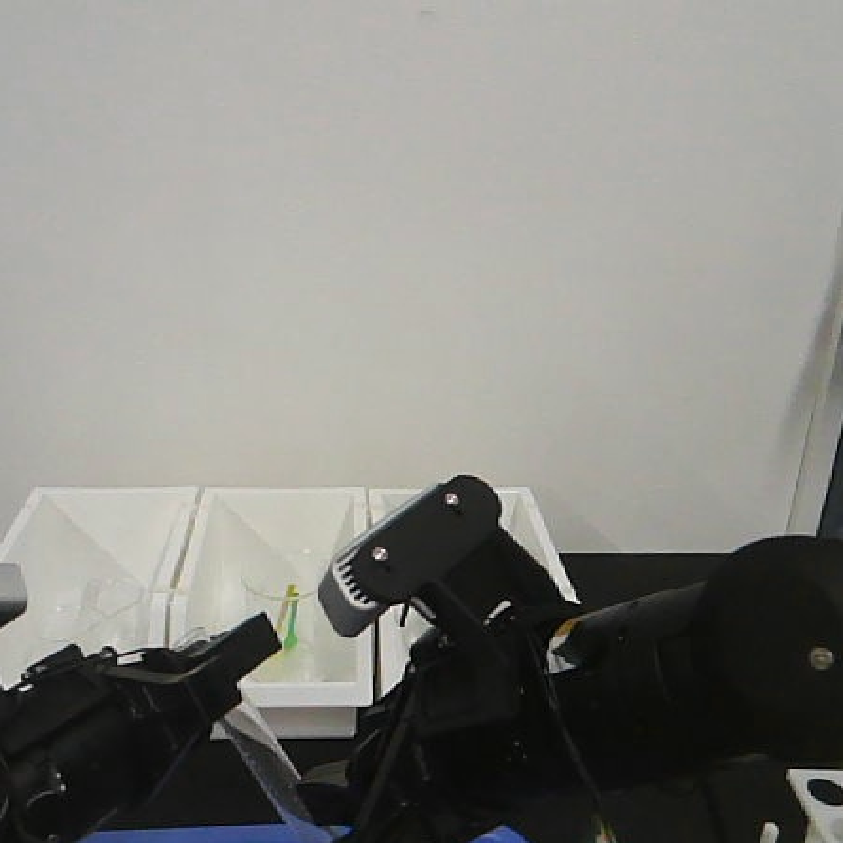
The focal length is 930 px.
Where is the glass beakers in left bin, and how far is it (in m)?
(116, 593), 0.899 m
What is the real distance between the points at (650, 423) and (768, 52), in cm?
34.5
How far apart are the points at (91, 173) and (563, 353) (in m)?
0.465
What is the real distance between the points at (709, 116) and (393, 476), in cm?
43.9
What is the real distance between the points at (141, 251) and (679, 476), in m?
0.577
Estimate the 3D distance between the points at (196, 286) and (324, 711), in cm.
40.3
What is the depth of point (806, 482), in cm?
95.1
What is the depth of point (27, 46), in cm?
78.5
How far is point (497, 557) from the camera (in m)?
0.346
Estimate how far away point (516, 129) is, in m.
0.814
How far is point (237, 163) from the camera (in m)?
0.823
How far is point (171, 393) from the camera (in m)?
0.906
